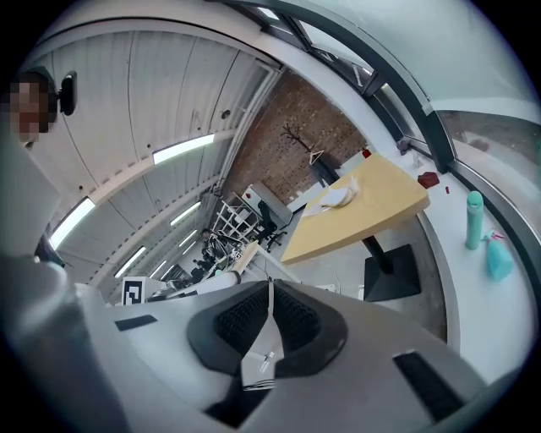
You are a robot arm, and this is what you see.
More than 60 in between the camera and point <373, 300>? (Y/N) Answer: N.
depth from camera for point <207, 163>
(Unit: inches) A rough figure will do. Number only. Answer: 128
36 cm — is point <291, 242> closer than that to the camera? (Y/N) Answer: N.
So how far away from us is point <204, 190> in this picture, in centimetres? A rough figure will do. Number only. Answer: 418
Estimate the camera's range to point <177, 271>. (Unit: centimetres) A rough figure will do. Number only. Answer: 412
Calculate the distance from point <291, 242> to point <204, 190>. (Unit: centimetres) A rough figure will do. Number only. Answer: 444
